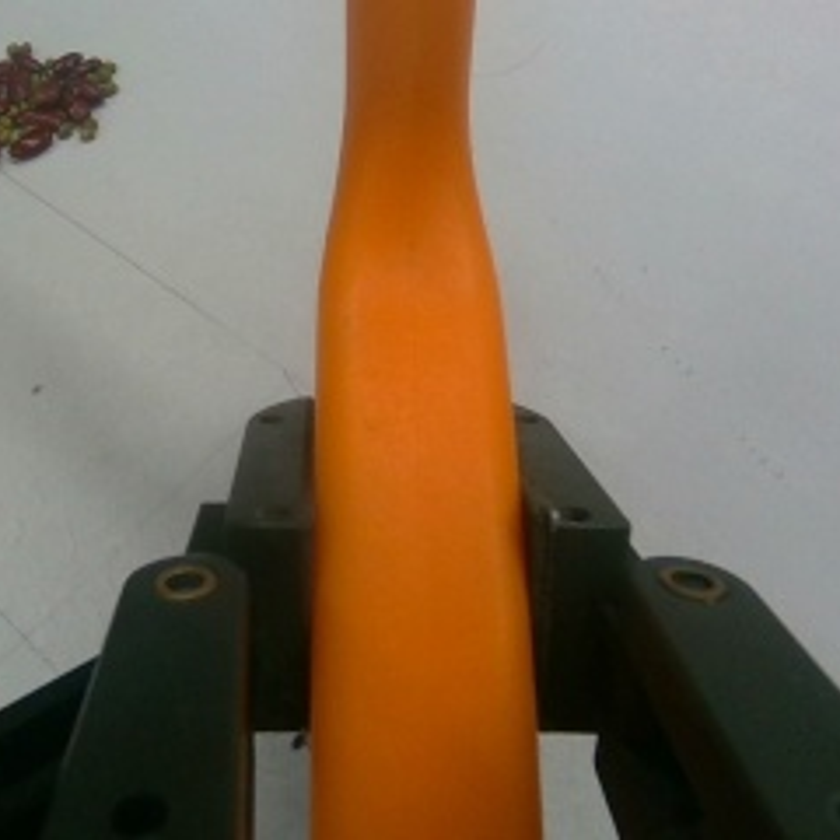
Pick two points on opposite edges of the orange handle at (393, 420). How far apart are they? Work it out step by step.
Real size ≈ 2.2 cm
Edge pixels: (320, 420), (512, 420)
Apparent size = 512 - 320 = 192 px
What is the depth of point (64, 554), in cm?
18.0
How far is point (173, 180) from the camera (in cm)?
24.5
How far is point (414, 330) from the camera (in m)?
0.09
